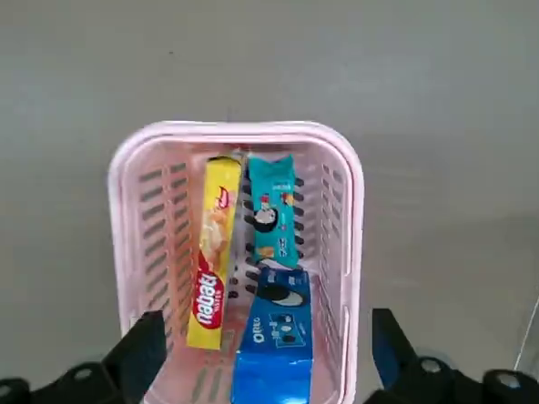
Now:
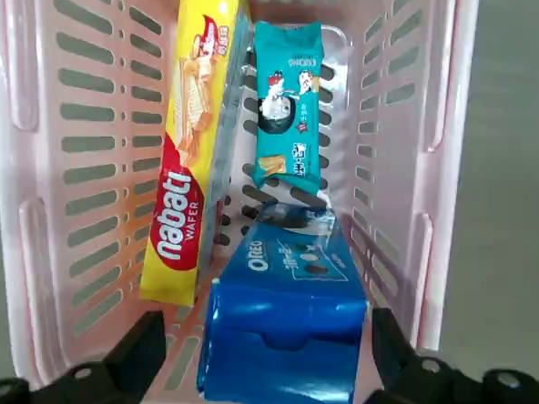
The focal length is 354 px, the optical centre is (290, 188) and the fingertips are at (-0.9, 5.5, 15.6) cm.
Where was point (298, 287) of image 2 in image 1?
[279, 354]
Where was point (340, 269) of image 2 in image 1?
[302, 336]
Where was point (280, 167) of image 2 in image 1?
[271, 253]
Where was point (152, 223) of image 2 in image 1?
[193, 301]
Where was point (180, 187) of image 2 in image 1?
[210, 283]
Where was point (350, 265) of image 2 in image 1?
[308, 331]
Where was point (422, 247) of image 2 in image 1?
[344, 323]
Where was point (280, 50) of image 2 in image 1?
[266, 178]
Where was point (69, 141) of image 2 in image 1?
[148, 267]
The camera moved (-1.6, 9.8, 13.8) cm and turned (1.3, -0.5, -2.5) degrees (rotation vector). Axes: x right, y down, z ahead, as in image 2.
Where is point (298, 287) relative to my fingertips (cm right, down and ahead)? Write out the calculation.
In image 1: (279, 354)
Lens distortion: small
With the camera's turn undone = (279, 354) rotated by (-1.3, 0.5, 2.5) degrees = (275, 363)
Disparity in y = 363 − 287 = 76 px
Pixels from centre = 363 − 188 = 175 px
Depth = (focal length × move down − pixels from centre × move ahead) / disparity = (354 × 9.8 − 175 × 13.8) / 76 = (3469.2 − 2415) / 76 = 1054.2 / 76 = 13.9 cm
Right of the camera = (x − centre x) × depth / focal length = (298 − 290) × 13.9 / 354 = 0.3 cm
Down from the camera = (y − centre y) × depth / focal length = (287 − 188) × 13.9 / 354 = 3.9 cm
From the fingertips = (right, down, depth) − fingertips = (0.3, 3.9, 13.9) − (-0.9, 5.5, 15.6) = (1.2, -1.6, -1.7) cm
Between the fingers? maybe
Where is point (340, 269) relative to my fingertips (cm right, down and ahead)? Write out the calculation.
In image 1: (302, 336)
Lens distortion: small
With the camera's turn undone = (302, 336) rotated by (-1.3, 0.5, 2.5) degrees = (299, 346)
Disparity in y = 346 − 269 = 77 px
Pixels from centre = 346 − 188 = 158 px
Depth = (focal length × move down − pixels from centre × move ahead) / disparity = (354 × 9.8 − 158 × 13.8) / 77 = (3469.2 − 2180.4) / 77 = 1288.8 / 77 = 16.7 cm
Right of the camera = (x − centre x) × depth / focal length = (340 − 290) × 16.7 / 354 = 2.4 cm
Down from the camera = (y − centre y) × depth / focal length = (269 − 188) × 16.7 / 354 = 3.8 cm
From the fingertips = (right, down, depth) − fingertips = (2.4, 3.8, 16.7) − (-0.9, 5.5, 15.6) = (3.3, -1.7, 1.1) cm
Between the fingers? maybe
